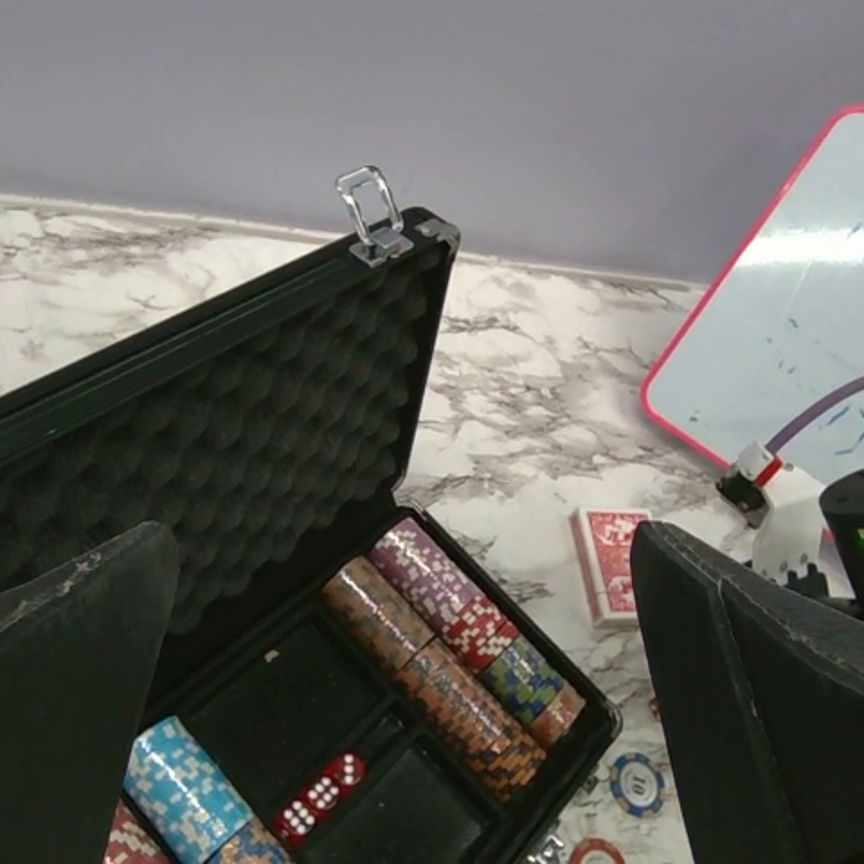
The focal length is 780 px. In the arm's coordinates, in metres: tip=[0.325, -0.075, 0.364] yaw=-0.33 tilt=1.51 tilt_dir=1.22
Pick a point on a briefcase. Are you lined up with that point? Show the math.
Briefcase: at (227, 431)
Spot straight below the gripper: (225, 825)
Error right in the picture ≈ -0.036 m
Error up in the picture ≈ 0.138 m
Picture right, in the arm's axes = (cos(yaw), sin(yaw)) = (cos(-0.33), sin(-0.33)) = (0.946, -0.324)
Picture up, in the arm's axes = (-sin(yaw), cos(yaw)) = (0.324, 0.946)
Move = error right × picture right + error up × picture up = -0.036 × (0.946, -0.324) + 0.138 × (0.324, 0.946) = (0.011, 0.142) m
Target = tip + move = (0.325, -0.075) + (0.011, 0.142) = (0.336, 0.067) m
Distance to move = √(0.011² + 0.142²) = 0.142 m
Lined up (within 0.02 m)? 0.142 ≥ 0.02, so no
